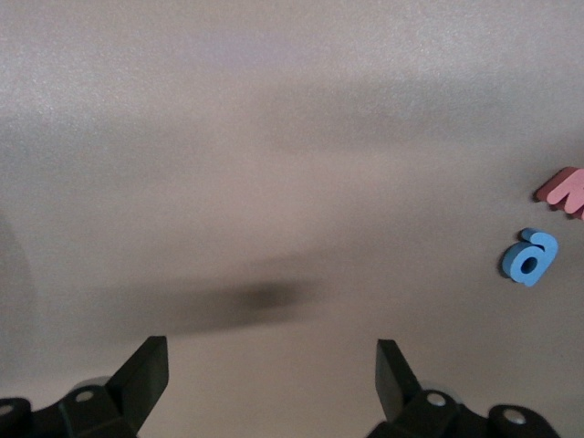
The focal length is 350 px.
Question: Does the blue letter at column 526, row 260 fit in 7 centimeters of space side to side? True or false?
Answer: true

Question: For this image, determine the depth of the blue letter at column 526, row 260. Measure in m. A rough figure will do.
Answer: 0.22 meters

